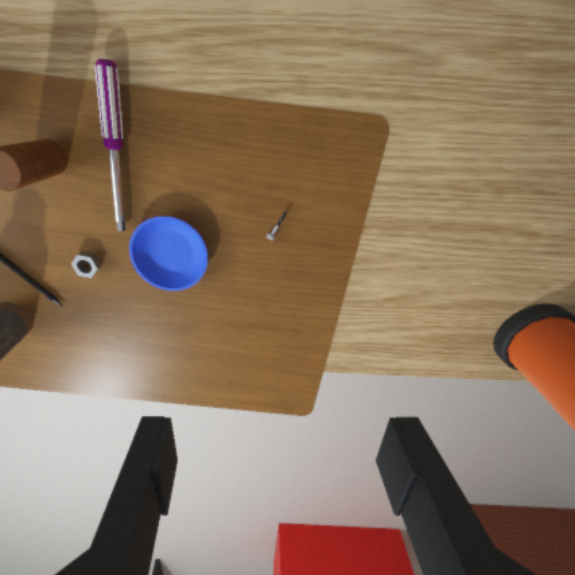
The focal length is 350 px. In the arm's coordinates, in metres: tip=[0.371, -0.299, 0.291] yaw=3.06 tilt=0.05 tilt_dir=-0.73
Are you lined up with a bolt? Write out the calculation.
Bolt: at (271, 234)
Spot straight below the gripper: (267, 200)
Gap right in the picture ≈ 0.006 m
Gap up in the picture ≈ -0.035 m
Picture right, in the arm's axes = (cos(yaw), sin(yaw)) = (cos(3.06), sin(3.06)) = (-0.997, 0.082)
Picture up, in the arm's axes = (-sin(yaw), cos(yaw)) = (-0.082, -0.997)
Move = gap right × picture right + gap up × picture up = 0.006 × (-0.997, 0.082) + (-0.035) × (-0.082, -0.997) = (-0.003, 0.035) m
Goal = tip + move = (0.371, -0.299) + (-0.003, 0.035) = (0.368, -0.264) m
Length of the move = √((-0.003)² + 0.035²) = 0.035 m
Lined up (within 0.02 m)? 0.035 ≥ 0.02, so no
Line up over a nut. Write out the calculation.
Nut: at (82, 268)
Spot straight below the gripper: (267, 200)
Gap right in the picture ≈ -0.210 m
Gap up in the picture ≈ -0.078 m
Picture right, in the arm's axes = (cos(yaw), sin(yaw)) = (cos(3.06), sin(3.06)) = (-0.997, 0.082)
Picture up, in the arm's axes = (-sin(yaw), cos(yaw)) = (-0.082, -0.997)
Move = gap right × picture right + gap up × picture up = -0.210 × (-0.997, 0.082) + (-0.078) × (-0.082, -0.997) = (0.216, 0.061) m
Goal = tip + move = (0.371, -0.299) + (0.216, 0.061) = (0.587, -0.238) m
Length of the move = √(0.216² + 0.061²) = 0.224 m
Lined up before the move (within 0.02 m)? 0.224 ≥ 0.02, so no
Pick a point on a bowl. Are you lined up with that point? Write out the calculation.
Bowl: at (168, 253)
Spot straight below the gripper: (267, 200)
Gap right in the picture ≈ -0.109 m
Gap up in the picture ≈ -0.059 m
Picture right, in the arm's axes = (cos(yaw), sin(yaw)) = (cos(3.06), sin(3.06)) = (-0.997, 0.082)
Picture up, in the arm's axes = (-sin(yaw), cos(yaw)) = (-0.082, -0.997)
Move = gap right × picture right + gap up × picture up = -0.109 × (-0.997, 0.082) + (-0.059) × (-0.082, -0.997) = (0.114, 0.050) m
Goal = tip + move = (0.371, -0.299) + (0.114, 0.050) = (0.485, -0.249) m
Length of the move = √(0.114² + 0.050²) = 0.124 m
Lined up (within 0.02 m)? 0.124 ≥ 0.02, so no
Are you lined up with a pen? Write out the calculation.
Pen: at (7, 261)
Spot straight below the gripper: (267, 200)
Gap right in the picture ≈ -0.297 m
Gap up in the picture ≈ -0.071 m
Picture right, in the arm's axes = (cos(yaw), sin(yaw)) = (cos(3.06), sin(3.06)) = (-0.997, 0.082)
Picture up, in the arm's axes = (-sin(yaw), cos(yaw)) = (-0.082, -0.997)
Move = gap right × picture right + gap up × picture up = -0.297 × (-0.997, 0.082) + (-0.071) × (-0.082, -0.997) = (0.302, 0.046) m
Goal = tip + move = (0.371, -0.299) + (0.302, 0.046) = (0.673, -0.253) m
Length of the move = √(0.302² + 0.046²) = 0.305 m
Lined up (within 0.02 m)? 0.305 ≥ 0.02, so no
